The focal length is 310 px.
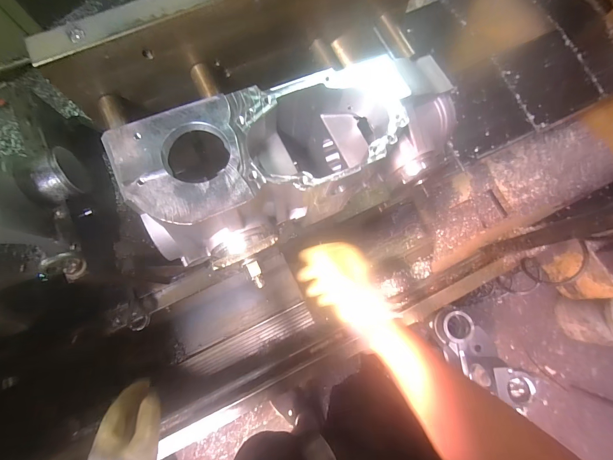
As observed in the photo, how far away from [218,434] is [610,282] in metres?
1.332

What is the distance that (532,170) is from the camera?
138.5 cm

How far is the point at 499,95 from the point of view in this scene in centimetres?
95.8

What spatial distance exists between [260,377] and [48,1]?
5.231 feet

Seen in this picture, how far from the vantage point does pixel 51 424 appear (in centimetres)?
107.7

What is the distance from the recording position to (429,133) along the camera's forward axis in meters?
0.454

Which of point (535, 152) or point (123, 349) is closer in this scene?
point (123, 349)

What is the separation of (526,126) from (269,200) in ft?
3.127

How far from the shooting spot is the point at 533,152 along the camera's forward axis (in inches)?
54.10

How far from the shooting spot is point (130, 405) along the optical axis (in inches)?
17.42

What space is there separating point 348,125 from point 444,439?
1.296 feet

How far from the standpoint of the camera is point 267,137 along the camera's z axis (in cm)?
42.4

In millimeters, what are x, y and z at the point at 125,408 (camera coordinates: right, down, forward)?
(-253, 249, 435)

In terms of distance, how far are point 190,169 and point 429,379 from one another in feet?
1.748

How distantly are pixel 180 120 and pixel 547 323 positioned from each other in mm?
1995

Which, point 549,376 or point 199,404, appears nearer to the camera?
point 199,404

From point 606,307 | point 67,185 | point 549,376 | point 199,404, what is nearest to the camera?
point 67,185

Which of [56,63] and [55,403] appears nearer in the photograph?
[56,63]

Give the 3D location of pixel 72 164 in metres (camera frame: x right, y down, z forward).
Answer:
(-0.356, -0.100, 0.476)

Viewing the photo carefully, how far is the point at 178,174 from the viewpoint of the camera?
0.599 metres

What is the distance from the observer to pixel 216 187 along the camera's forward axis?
0.341m

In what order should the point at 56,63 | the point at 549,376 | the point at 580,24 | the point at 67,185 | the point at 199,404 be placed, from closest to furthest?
the point at 56,63, the point at 67,185, the point at 199,404, the point at 580,24, the point at 549,376

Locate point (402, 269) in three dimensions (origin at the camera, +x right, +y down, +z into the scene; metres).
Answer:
(0.328, 0.136, 1.068)
